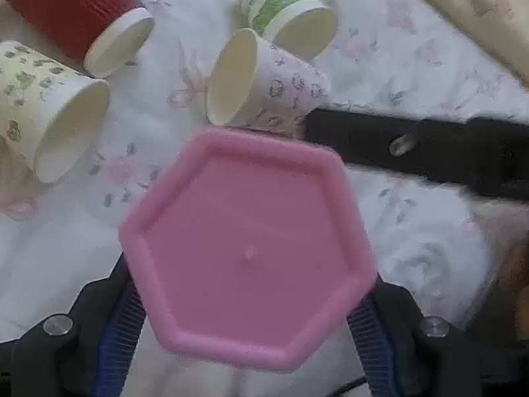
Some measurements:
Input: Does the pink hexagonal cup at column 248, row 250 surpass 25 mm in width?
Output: yes
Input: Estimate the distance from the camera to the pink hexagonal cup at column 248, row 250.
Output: Around 73 mm.
